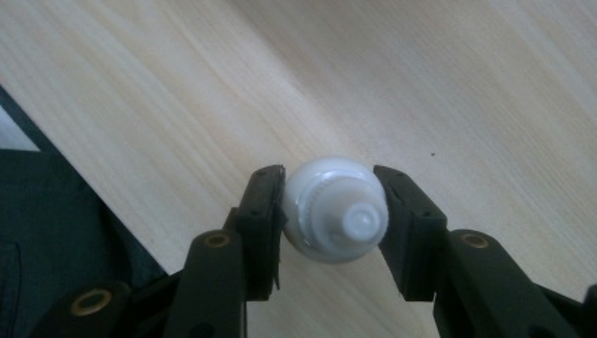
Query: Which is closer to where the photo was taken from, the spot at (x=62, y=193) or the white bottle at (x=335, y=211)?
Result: The white bottle at (x=335, y=211).
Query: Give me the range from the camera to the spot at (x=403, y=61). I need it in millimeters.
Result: Approx. 139 millimeters.
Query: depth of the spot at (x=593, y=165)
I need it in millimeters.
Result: Approx. 142 millimeters.
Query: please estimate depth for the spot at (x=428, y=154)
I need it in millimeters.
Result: Approx. 138 millimeters.
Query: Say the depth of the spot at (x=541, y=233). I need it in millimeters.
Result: Approx. 140 millimeters.
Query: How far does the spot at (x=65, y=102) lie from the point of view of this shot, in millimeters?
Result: Approx. 133 millimeters.
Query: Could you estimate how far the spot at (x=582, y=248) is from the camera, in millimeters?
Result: Approx. 141 millimeters.
